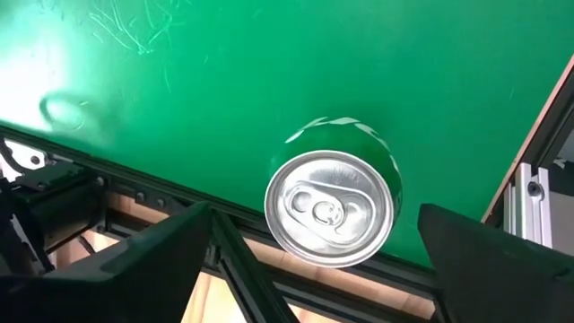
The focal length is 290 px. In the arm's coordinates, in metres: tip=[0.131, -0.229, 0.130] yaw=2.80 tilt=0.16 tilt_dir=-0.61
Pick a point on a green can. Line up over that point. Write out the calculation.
Green can: pixel (334, 194)
Where the gripper would land: (317, 208)
Offset right in the image: about 0.006 m
Offset up in the image: about 0.006 m
Image right, in the arm's axes = (cos(yaw), sin(yaw)) = (cos(2.80), sin(2.80)) = (-0.942, 0.335)
Image up, in the arm's axes = (-sin(yaw), cos(yaw)) = (-0.335, -0.942)
Move = offset right * image right + offset up * image up = 0.006 * (-0.942, 0.335) + 0.006 * (-0.335, -0.942) = (-0.008, -0.004) m
Goal = tip + move = (0.131, -0.229) + (-0.008, -0.004) = (0.123, -0.233) m
Length of the move = sqrt((-0.008)^2 + (-0.004)^2) = 0.009 m
Lined up before moving (within 0.02 m)? 0.009 < 0.02, so yes
